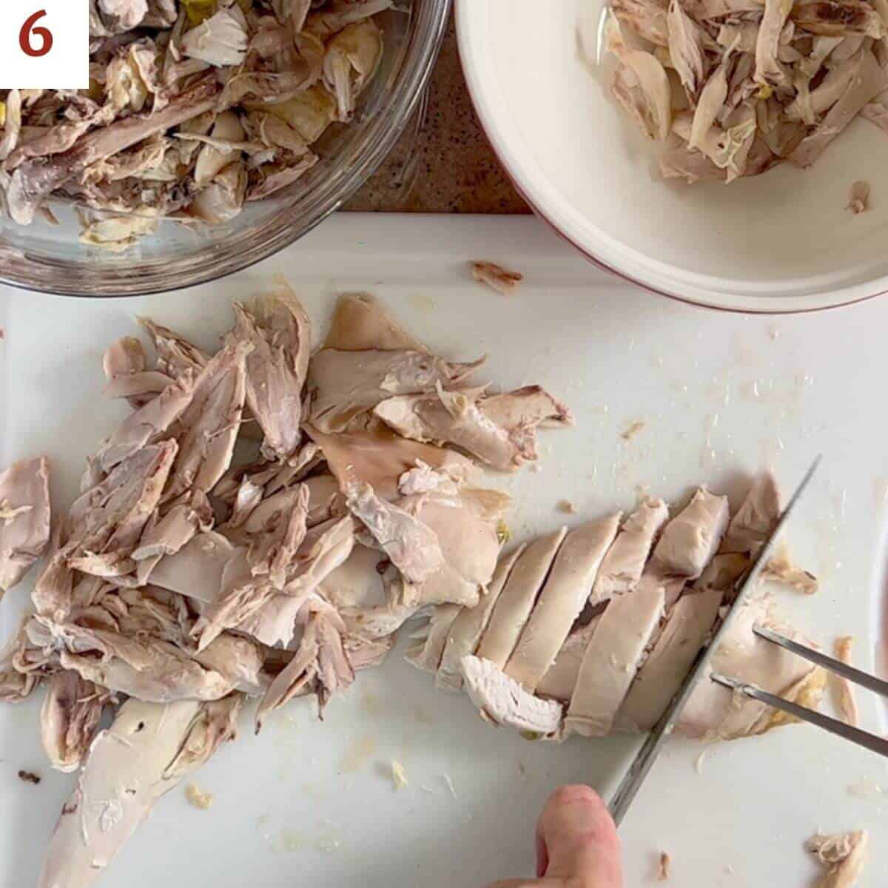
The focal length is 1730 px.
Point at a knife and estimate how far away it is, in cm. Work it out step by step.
Position in the image: (698, 667)
Opposite edges: (613, 818), (818, 456)
Size in the image = √((818 - 613)² + (818 - 456)²) = 416 px
Physical size ≈ 13.4 cm
Distance from the camera = focal length × physical size / size in the image = 1730 × 13.4 / 416 = 55.7 cm
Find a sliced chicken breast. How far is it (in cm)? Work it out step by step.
Position in the image: (560, 599)
Opposite edges: (519, 681), (617, 512)
Size in the image = √((617 - 519)² + (681 - 512)²) = 195 px
Physical size ≈ 6.3 cm
Distance from the camera = focal length × physical size / size in the image = 1730 × 6.3 / 195 = 55.9 cm
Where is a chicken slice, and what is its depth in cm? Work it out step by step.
Position in the image: (476, 422)
Opposite edges: (374, 413), (567, 423)
Size in the image = √((567 - 374)² + (423 - 413)²) = 193 px
Physical size ≈ 6.3 cm
Distance from the camera = focal length × physical size / size in the image = 1730 × 6.3 / 193 = 56.5 cm
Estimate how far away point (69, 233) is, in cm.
54.2
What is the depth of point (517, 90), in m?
0.519
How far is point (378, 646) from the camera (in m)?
0.564
